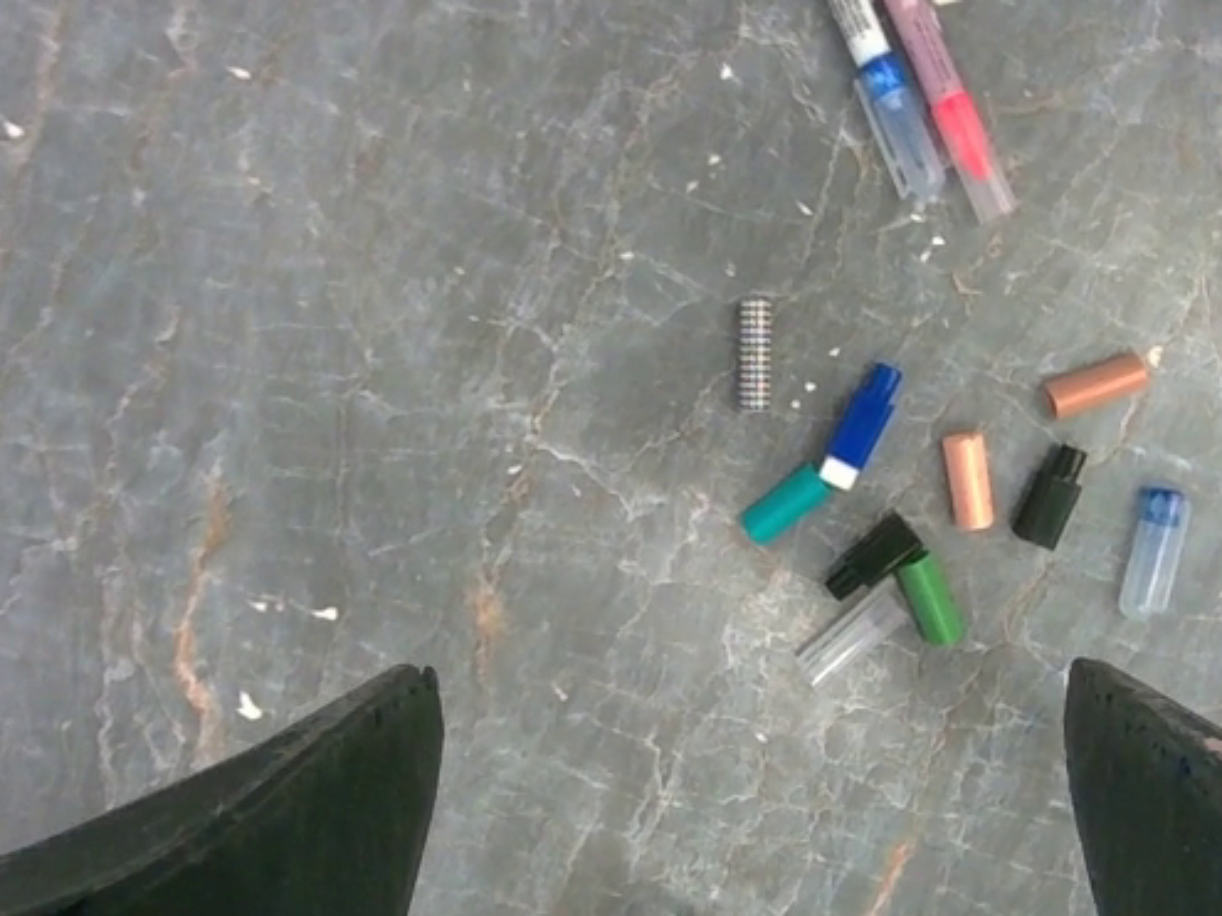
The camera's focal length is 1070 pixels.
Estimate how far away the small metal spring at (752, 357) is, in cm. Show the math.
Physical size ≈ 3.6 cm
Endpoints: (752, 297), (752, 411)
Apparent size = 411 - 297 = 114 px
Distance from the camera = focal length * physical size / apparent size = 1070 * 3.6 / 114 = 33.8 cm
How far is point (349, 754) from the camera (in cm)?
11.4
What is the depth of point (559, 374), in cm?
35.2
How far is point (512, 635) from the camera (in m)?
0.371
